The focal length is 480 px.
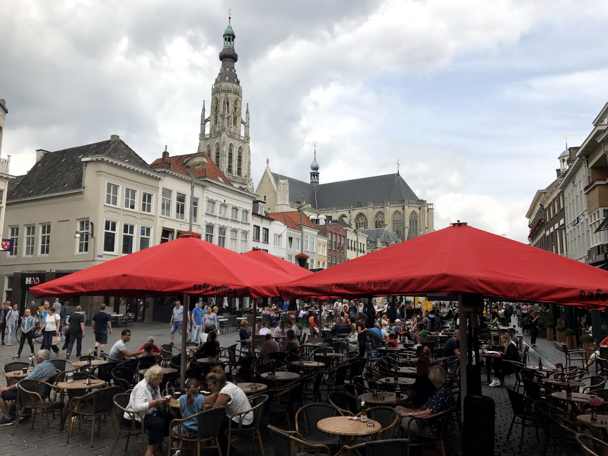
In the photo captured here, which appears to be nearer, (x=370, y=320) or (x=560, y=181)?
(x=370, y=320)

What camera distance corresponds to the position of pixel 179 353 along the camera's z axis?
11.8 meters

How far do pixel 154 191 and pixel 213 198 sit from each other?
20.5ft

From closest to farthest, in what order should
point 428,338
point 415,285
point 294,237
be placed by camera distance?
point 415,285 < point 428,338 < point 294,237

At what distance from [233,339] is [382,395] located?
16169 millimetres

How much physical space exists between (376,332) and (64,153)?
2855cm

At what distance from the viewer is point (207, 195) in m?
37.4

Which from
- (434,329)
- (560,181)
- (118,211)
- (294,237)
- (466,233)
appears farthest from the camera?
(294,237)

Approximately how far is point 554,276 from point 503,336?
809cm

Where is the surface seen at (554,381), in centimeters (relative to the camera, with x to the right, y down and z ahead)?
(458, 281, 872)

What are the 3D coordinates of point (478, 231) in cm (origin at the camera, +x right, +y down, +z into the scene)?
(229, 4, 625)

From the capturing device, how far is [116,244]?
29344 mm

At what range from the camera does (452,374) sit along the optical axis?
30.9 feet

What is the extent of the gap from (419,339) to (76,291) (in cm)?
1291

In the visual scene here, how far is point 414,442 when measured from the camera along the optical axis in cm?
598

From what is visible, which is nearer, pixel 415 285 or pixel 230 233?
pixel 415 285

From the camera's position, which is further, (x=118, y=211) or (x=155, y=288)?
(x=118, y=211)

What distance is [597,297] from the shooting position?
4.85 meters

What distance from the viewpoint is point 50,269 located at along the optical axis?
29.8 m

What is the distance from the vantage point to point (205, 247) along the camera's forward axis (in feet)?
26.1

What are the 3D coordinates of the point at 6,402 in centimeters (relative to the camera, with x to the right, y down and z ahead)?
(-486, 285, 780)

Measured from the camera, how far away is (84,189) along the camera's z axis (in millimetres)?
28969

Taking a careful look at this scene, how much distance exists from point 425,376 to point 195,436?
3.33 metres
